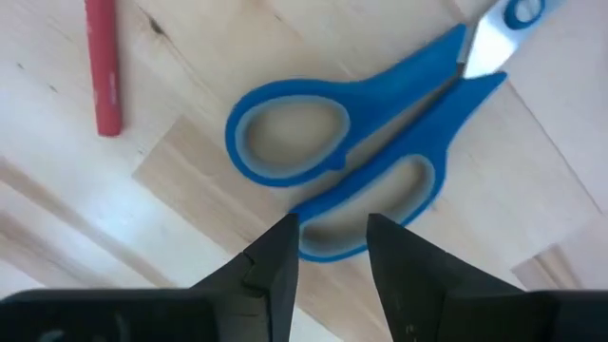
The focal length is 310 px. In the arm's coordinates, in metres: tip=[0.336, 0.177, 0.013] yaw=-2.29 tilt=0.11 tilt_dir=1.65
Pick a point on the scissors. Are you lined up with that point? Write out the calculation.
Scissors: pixel (382, 155)
Where the gripper would land: (334, 200)
Offset right in the picture ≈ 0.018 m
Offset up in the picture ≈ 0.019 m
Picture right, in the arm's axes = (cos(yaw), sin(yaw)) = (cos(-2.29), sin(-2.29)) = (-0.659, -0.752)
Picture up, in the arm's axes = (-sin(yaw), cos(yaw)) = (0.752, -0.659)
Move = offset right × picture right + offset up × picture up = 0.018 × (-0.659, -0.752) + 0.019 × (0.752, -0.659) = (0.002, -0.026) m
New position = tip + move = (0.336, 0.177) + (0.002, -0.026) = (0.338, 0.151) m
Length of the move = √(0.002² + (-0.026)²) = 0.026 m
Lined up (within 0.02 m)? 0.026 ≥ 0.02, so no
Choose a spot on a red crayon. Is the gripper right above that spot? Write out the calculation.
Red crayon: pixel (103, 65)
Where the gripper would land: (334, 200)
Offset right in the picture ≈ -0.084 m
Offset up in the picture ≈ 0.052 m
Picture right, in the arm's axes = (cos(yaw), sin(yaw)) = (cos(-2.29), sin(-2.29)) = (-0.659, -0.752)
Picture up, in the arm's axes = (-sin(yaw), cos(yaw)) = (0.752, -0.659)
Move = offset right × picture right + offset up × picture up = -0.084 × (-0.659, -0.752) + 0.052 × (0.752, -0.659) = (0.094, 0.029) m
New position = tip + move = (0.336, 0.177) + (0.094, 0.029) = (0.430, 0.206) m
Length of the move = √(0.094² + 0.029²) = 0.098 m
Lined up (within 0.02 m)? 0.098 ≥ 0.02, so no
